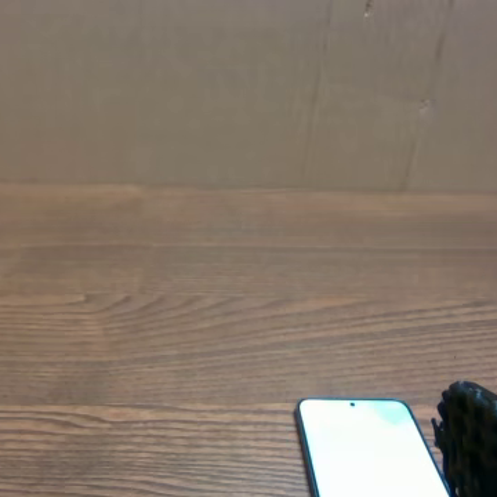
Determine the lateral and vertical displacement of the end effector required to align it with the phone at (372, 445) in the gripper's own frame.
Go 10.7 centimeters to the right and 15.6 centimeters down.
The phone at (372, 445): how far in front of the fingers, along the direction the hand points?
Estimated 12.2 centimeters.
